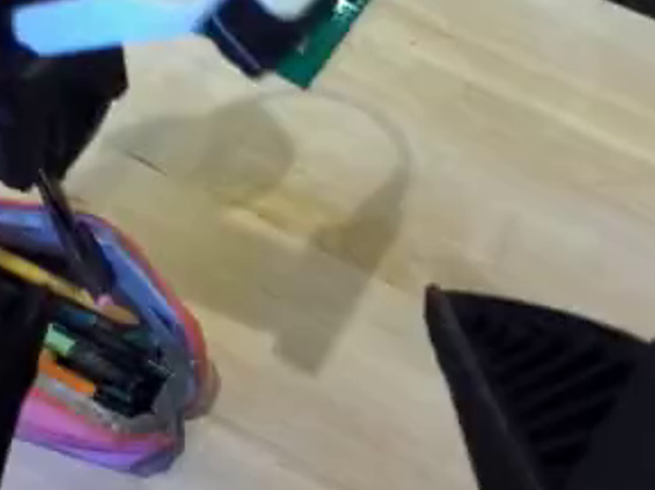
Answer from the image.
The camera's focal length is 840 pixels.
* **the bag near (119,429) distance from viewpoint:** 0.429 m.
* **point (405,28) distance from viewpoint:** 0.655 m.
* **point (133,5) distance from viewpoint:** 0.280 m.
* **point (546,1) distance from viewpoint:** 0.686 m.
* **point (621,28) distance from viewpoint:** 0.685 m.
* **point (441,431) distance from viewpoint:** 0.522 m.
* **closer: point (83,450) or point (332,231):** Point (83,450).
